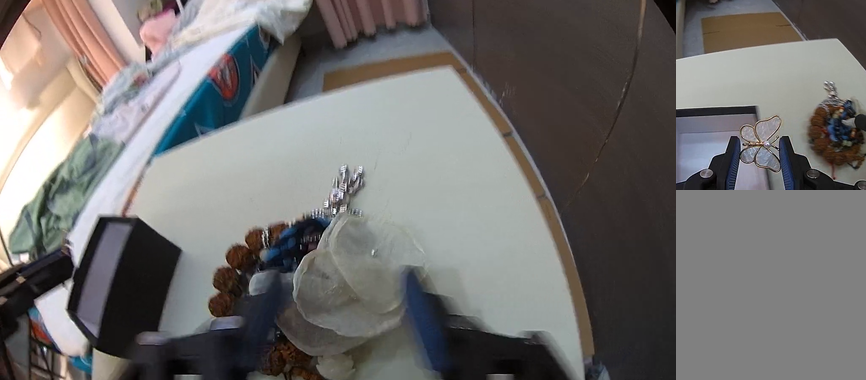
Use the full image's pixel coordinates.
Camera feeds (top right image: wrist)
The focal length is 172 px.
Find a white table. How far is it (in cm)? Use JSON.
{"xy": [729, 76], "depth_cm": 28.7}
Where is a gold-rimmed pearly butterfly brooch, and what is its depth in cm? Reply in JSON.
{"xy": [761, 143], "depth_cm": 13.3}
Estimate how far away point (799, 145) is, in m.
0.226
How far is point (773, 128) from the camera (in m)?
0.139
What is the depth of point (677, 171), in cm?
17.4
